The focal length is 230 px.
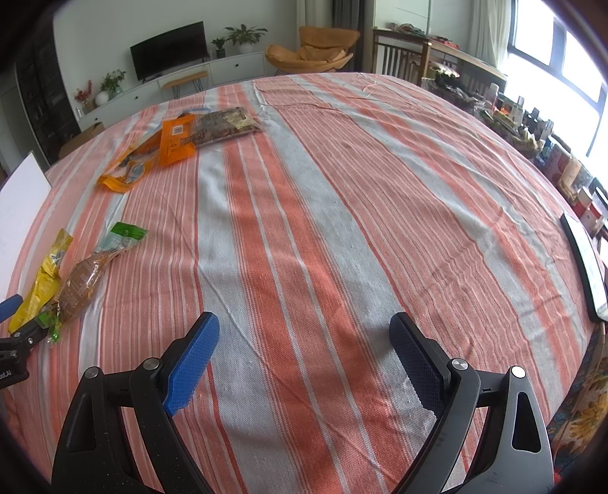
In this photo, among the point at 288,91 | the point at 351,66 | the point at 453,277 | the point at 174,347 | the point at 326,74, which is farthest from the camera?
the point at 351,66

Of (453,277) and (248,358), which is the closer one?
(248,358)

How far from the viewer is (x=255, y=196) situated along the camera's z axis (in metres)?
0.17

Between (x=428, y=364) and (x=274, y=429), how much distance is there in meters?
0.07

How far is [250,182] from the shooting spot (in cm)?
18.5

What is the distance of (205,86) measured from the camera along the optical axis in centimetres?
190.9

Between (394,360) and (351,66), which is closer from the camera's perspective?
(394,360)

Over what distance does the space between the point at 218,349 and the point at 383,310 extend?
8.9 centimetres

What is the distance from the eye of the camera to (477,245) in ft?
0.46

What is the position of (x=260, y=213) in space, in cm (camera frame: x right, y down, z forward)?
(-2.9, -2.7, 16.3)

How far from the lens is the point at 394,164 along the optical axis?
0.20 meters

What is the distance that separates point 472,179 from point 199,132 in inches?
11.76

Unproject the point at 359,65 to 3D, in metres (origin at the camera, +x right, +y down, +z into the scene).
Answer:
(0.594, -1.905, 1.778)

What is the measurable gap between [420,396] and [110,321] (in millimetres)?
179

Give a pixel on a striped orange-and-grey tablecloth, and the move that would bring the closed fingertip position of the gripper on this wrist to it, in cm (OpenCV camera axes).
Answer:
[342, 236], offset (2.5, -4.7, 2.0)

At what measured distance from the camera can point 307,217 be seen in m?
0.16

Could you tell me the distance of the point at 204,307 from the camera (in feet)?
0.40

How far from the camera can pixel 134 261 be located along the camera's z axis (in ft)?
0.46
